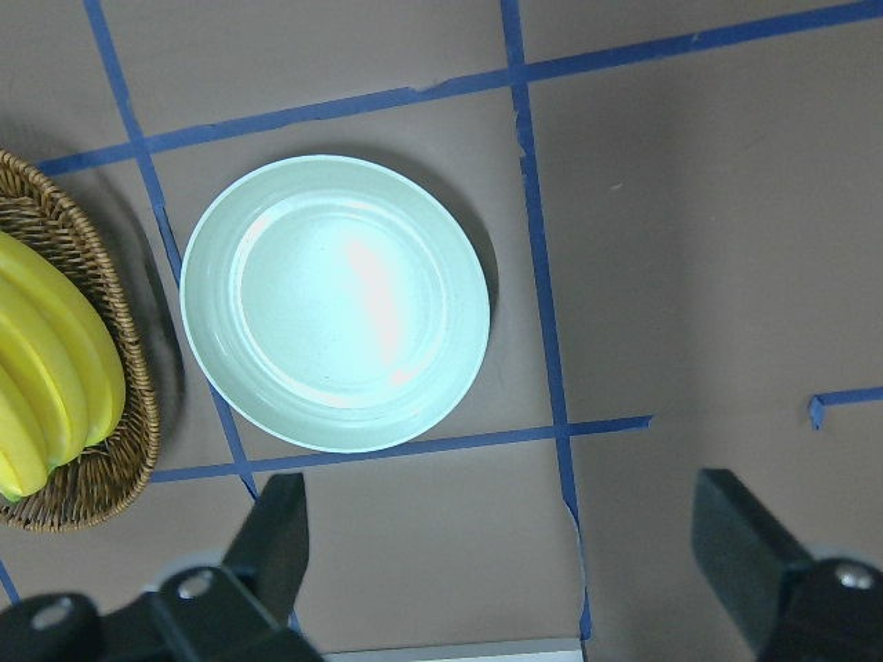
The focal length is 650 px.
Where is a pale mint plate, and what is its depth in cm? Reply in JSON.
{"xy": [335, 309], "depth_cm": 42.5}
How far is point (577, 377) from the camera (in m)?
0.44
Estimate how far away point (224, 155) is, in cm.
40.1
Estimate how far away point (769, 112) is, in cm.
36.9
